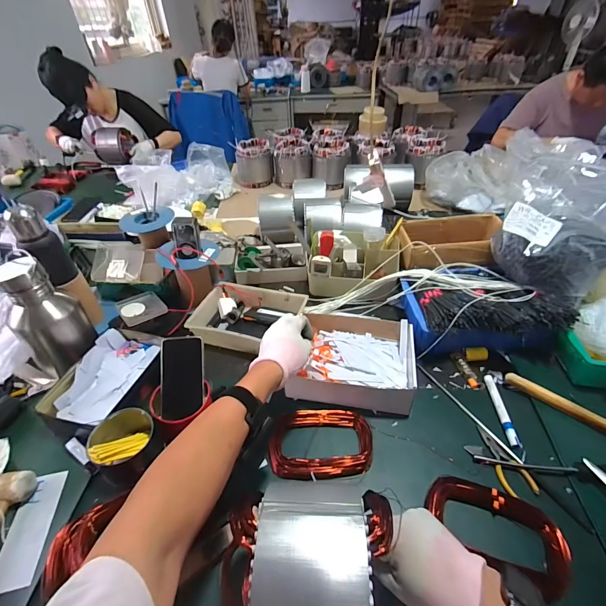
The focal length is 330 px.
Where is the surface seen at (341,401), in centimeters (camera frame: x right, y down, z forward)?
(7.5, 19.4, 65.9)

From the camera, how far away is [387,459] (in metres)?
0.570

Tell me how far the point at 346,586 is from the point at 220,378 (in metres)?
0.505

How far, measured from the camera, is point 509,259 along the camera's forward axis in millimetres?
722

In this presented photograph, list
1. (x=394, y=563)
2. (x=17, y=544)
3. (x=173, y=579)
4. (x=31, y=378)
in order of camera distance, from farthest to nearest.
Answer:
(x=31, y=378) > (x=17, y=544) > (x=394, y=563) > (x=173, y=579)

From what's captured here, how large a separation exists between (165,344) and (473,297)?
2.059ft

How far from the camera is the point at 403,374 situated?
0.666 m

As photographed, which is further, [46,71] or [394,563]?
[46,71]

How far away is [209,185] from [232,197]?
0.106 m

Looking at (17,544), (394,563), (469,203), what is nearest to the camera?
(394,563)

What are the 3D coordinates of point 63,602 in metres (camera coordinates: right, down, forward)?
(-0.169, 0.211, 0.236)

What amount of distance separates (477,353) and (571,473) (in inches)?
9.94

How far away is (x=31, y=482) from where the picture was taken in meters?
0.545

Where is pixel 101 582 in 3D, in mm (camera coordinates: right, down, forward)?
(-148, 205, 246)

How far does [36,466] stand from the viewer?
1.907 ft

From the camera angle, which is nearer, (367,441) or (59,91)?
(367,441)

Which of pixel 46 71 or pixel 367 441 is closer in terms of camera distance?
pixel 367 441

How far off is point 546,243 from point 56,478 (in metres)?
1.006

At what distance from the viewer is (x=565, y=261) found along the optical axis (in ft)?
2.221

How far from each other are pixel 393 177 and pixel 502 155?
0.437m

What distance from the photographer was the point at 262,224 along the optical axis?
1047 mm

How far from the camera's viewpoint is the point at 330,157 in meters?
1.379

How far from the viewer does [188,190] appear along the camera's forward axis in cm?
141.6
